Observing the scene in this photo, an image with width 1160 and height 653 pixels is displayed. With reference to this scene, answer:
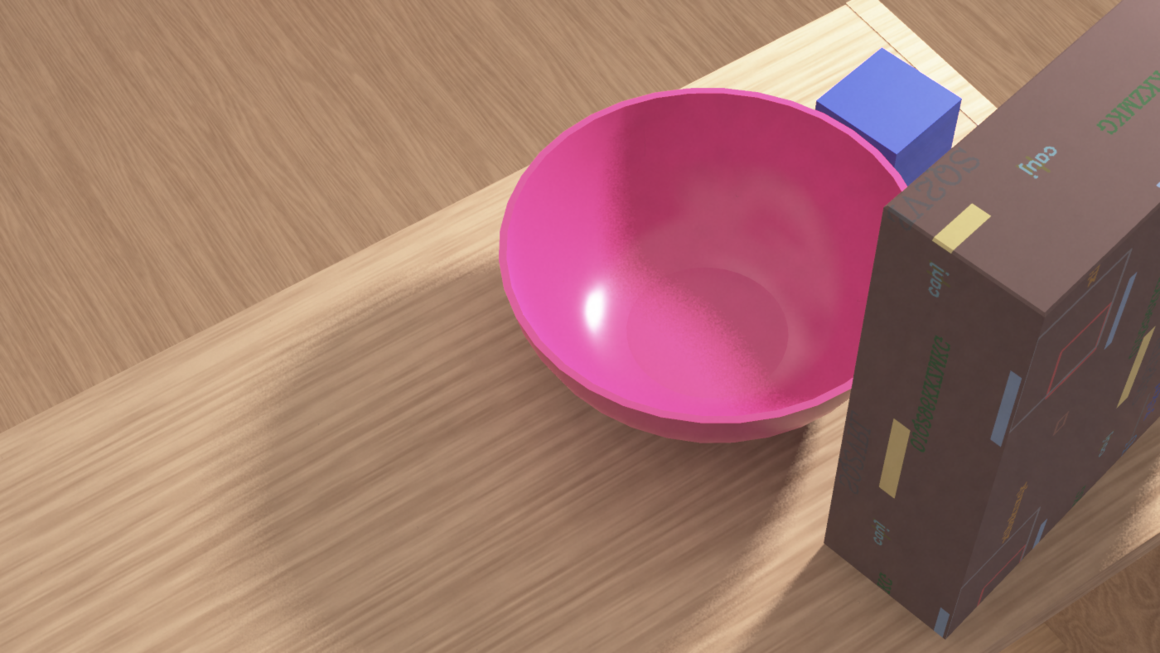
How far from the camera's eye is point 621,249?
76.8 cm

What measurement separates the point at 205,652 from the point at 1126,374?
13.35 inches

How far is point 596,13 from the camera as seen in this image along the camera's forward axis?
8.948ft

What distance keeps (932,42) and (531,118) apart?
59.0 centimetres

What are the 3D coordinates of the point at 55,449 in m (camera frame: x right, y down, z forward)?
(-0.204, 0.048, 0.727)

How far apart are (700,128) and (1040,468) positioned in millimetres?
217

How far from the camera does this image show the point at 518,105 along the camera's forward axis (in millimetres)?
2621

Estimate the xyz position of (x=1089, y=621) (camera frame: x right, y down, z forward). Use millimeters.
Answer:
(257, 148, 941)

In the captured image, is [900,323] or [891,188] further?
[891,188]

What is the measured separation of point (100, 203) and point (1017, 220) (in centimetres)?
214.0

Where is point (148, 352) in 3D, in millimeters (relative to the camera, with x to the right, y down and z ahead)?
(-549, 33, 2377)

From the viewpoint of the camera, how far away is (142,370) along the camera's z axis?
0.75 m

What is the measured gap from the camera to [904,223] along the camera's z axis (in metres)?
0.54

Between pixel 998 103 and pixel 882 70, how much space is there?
189.5 centimetres

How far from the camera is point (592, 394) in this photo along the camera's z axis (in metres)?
0.67

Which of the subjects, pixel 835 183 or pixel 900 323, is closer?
pixel 900 323

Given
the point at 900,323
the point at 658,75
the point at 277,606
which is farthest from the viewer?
the point at 658,75

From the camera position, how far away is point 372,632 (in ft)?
2.22

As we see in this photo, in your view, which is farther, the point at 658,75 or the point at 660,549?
the point at 658,75

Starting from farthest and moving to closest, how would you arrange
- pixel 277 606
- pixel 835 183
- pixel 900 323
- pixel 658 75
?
1. pixel 658 75
2. pixel 835 183
3. pixel 277 606
4. pixel 900 323

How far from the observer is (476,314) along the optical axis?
2.503 ft

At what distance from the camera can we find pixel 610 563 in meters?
0.69

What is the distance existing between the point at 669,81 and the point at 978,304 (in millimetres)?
2137
